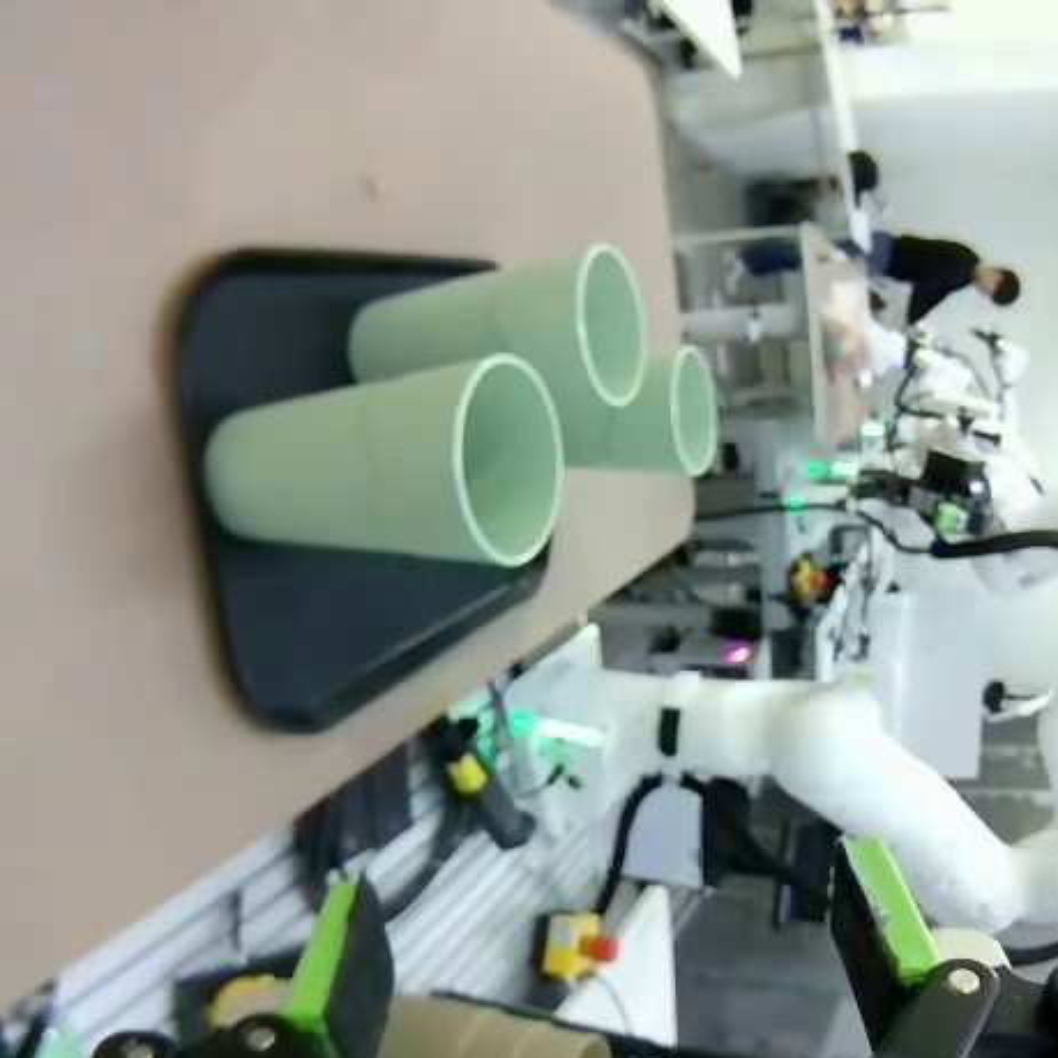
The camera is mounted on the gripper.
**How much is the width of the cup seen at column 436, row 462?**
7.2 cm.

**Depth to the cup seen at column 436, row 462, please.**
31.0 cm.

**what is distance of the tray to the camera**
46.8 cm.

